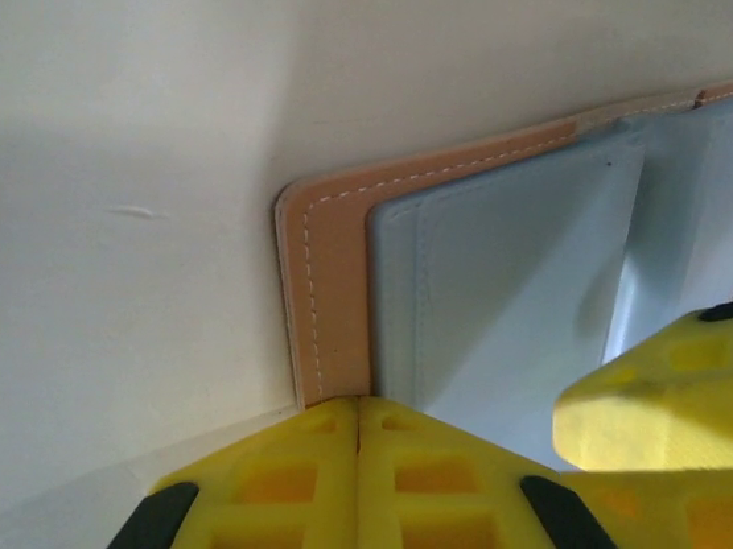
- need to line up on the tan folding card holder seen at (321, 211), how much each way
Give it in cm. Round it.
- Roughly 1 centimeter to the left and 4 centimeters up.
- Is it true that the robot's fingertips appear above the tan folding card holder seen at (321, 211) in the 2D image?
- No.
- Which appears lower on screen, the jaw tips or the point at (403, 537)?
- The point at (403, 537) is lower in the frame.
